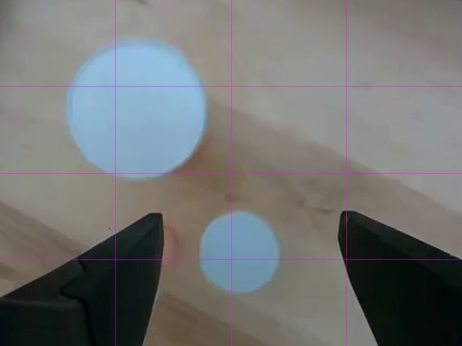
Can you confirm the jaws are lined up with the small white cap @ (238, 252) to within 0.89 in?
Yes.
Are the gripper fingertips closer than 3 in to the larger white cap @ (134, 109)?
Yes.
